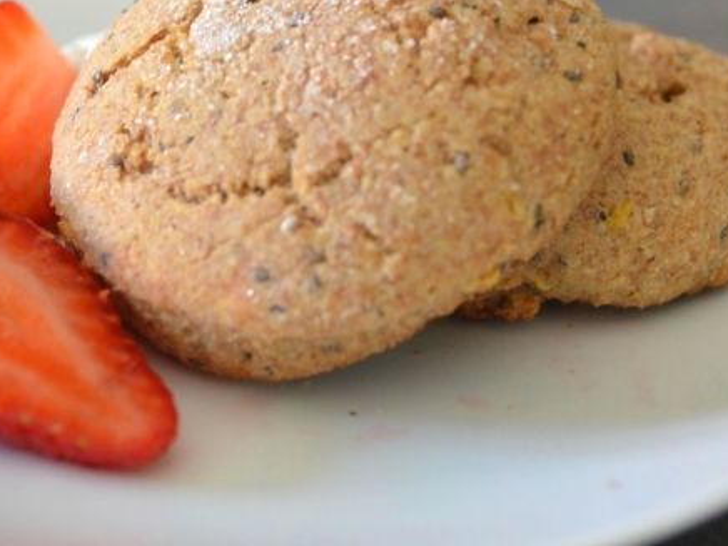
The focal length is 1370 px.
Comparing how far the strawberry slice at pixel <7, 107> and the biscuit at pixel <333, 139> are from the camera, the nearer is the biscuit.
